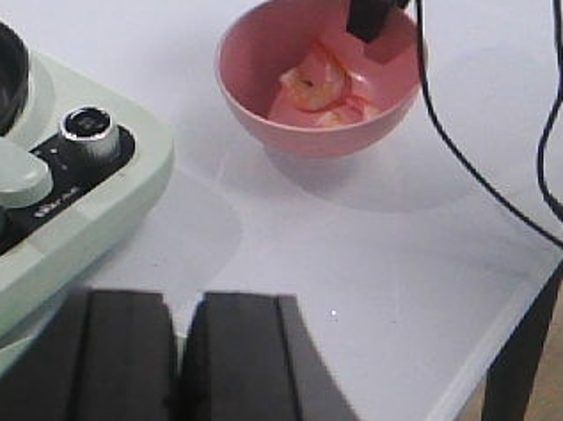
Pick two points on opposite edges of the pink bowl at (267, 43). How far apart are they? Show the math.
True size ~ 13.0 cm
Edge pixels: (217, 72), (418, 72)
Apparent size = 418 - 217 = 201 px
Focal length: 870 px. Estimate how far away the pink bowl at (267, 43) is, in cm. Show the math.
Distance from the camera = focal length * true size / apparent size = 870 * 13.0 / 201 = 56.3 cm
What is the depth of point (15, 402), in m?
0.086
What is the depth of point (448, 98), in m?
0.619
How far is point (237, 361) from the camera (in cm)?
9.7
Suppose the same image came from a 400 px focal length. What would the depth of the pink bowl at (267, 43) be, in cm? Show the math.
Distance from the camera = focal length * true size / apparent size = 400 * 13.0 / 201 = 25.9 cm
